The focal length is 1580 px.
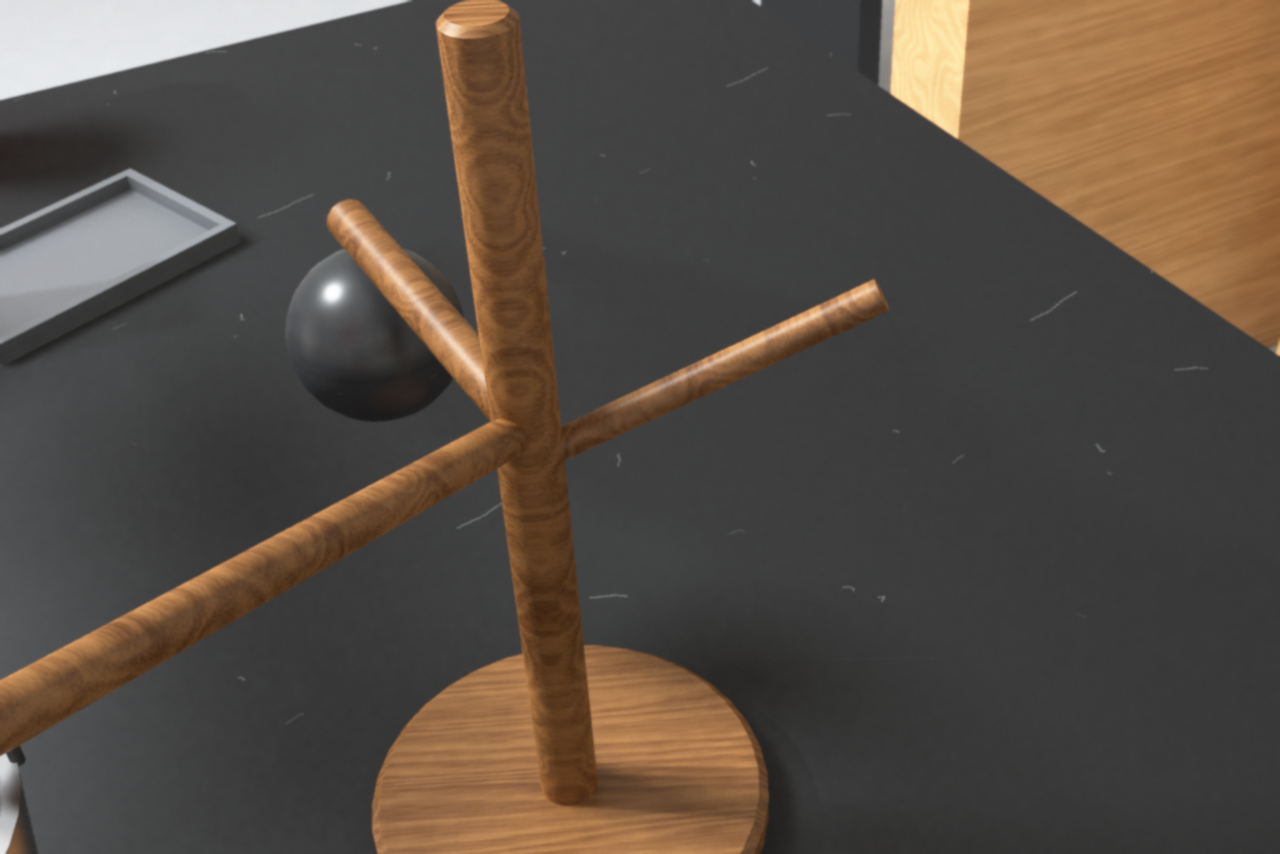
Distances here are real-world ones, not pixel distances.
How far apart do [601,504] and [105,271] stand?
1.047 feet

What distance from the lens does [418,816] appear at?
19.99 inches

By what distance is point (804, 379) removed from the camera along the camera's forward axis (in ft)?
2.312

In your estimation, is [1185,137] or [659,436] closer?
[659,436]

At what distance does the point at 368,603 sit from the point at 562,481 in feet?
0.659

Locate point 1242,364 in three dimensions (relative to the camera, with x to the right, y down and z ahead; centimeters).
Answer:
(26.6, -2.8, 69.7)

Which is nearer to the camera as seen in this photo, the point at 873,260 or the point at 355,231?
the point at 355,231

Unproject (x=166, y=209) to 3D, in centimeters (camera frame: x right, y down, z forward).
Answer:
(-25.4, -11.7, 84.8)

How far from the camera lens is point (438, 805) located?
0.511 m

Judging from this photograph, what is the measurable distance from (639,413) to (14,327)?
1.516 ft

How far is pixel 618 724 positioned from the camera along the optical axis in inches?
21.02

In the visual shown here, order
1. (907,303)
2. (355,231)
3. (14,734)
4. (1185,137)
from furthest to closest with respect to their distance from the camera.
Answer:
(1185,137)
(907,303)
(355,231)
(14,734)

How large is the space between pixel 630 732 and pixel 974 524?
6.94 inches

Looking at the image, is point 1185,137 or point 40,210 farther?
point 1185,137

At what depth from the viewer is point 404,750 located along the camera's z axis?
530mm

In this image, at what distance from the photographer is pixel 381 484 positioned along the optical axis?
36.5cm

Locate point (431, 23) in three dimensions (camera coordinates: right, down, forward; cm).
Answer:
(-13.6, -26.3, 102.9)

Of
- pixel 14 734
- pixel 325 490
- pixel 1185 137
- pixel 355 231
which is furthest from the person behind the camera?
pixel 1185 137

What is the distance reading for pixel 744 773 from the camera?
0.515 m

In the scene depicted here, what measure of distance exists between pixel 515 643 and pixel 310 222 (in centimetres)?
33.8

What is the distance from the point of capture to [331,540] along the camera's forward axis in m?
0.342

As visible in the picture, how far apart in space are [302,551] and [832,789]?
0.253 m

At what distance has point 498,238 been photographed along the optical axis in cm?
37.7
